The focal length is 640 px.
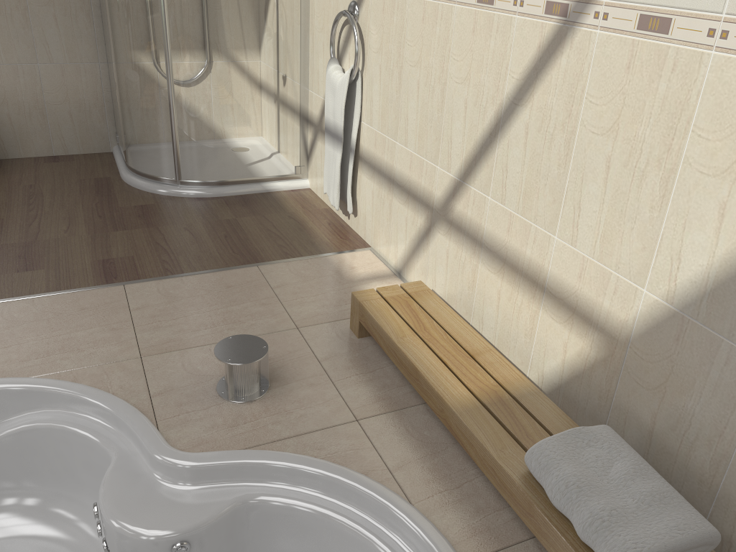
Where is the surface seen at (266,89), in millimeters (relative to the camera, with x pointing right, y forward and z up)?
(-490, 3074, 899)

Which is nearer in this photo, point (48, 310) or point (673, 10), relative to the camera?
point (673, 10)

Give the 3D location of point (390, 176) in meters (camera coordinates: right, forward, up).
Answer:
(0.09, 2.47, 0.39)

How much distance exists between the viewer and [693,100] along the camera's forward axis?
1230mm

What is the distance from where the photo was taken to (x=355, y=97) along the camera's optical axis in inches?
103

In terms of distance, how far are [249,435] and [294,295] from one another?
761 mm

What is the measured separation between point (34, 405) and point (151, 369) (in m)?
0.32

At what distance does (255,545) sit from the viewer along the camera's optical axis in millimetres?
1601

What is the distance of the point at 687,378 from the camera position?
1338 mm

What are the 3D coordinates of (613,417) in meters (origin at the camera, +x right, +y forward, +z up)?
(0.60, 1.55, -0.34)

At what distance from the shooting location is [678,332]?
134 centimetres

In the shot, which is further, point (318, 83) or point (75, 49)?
point (75, 49)

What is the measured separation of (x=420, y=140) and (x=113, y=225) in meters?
1.45

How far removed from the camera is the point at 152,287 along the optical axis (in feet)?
7.64

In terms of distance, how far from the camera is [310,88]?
3143mm

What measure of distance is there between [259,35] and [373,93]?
2.61ft

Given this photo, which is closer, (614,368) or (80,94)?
(614,368)

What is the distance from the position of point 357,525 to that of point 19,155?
10.1 feet

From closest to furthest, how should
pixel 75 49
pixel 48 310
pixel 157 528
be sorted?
pixel 157 528 → pixel 48 310 → pixel 75 49

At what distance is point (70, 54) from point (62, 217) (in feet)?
3.68

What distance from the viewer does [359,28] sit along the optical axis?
2.54 metres

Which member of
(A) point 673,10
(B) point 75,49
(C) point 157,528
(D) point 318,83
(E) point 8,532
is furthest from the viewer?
(B) point 75,49

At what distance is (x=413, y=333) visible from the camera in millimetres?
1883
